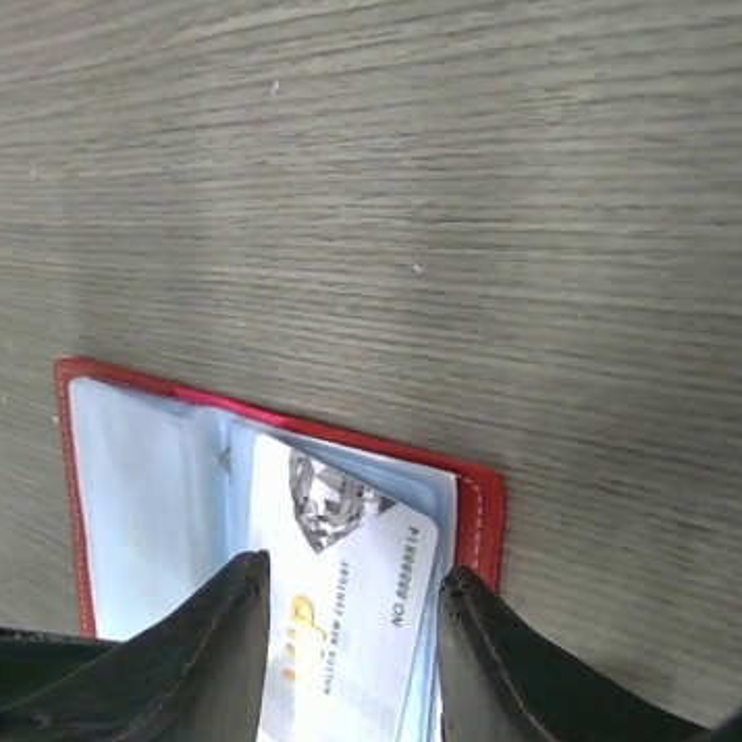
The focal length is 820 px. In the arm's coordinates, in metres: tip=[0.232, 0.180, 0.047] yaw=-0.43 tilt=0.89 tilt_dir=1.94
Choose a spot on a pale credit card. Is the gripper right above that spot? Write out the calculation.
Pale credit card: pixel (350, 551)
Spot straight below the gripper: (435, 539)
Offset right in the image ~ -0.023 m
Offset up in the image ~ -0.010 m
Image right, in the arm's axes = (cos(yaw), sin(yaw)) = (cos(-0.43), sin(-0.43)) = (0.909, -0.417)
Image up, in the arm's axes = (-sin(yaw), cos(yaw)) = (0.417, 0.909)
Move = offset right * image right + offset up * image up = -0.023 * (0.909, -0.417) + (-0.010) * (0.417, 0.909) = (-0.025, 0.001) m
Goal = tip + move = (0.232, 0.180) + (-0.025, 0.001) = (0.207, 0.181) m
Distance to move = sqrt((-0.025)**2 + 0.001**2) = 0.025 m
Lined up (within 0.02 m)? 0.025 >= 0.02, so no
